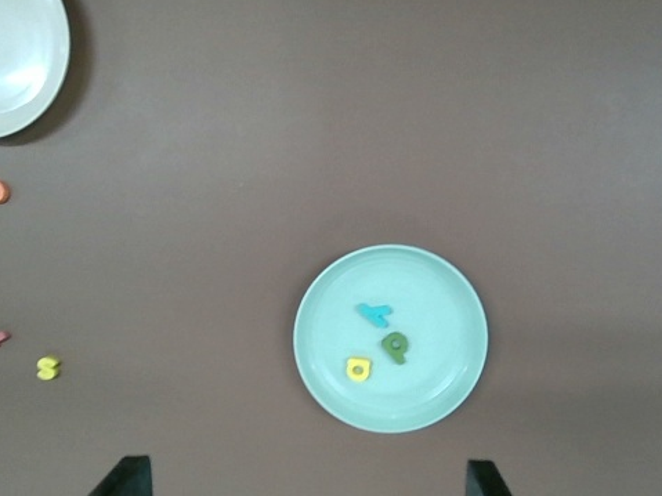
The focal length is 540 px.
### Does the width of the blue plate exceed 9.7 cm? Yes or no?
Yes

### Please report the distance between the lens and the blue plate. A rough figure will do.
56 cm

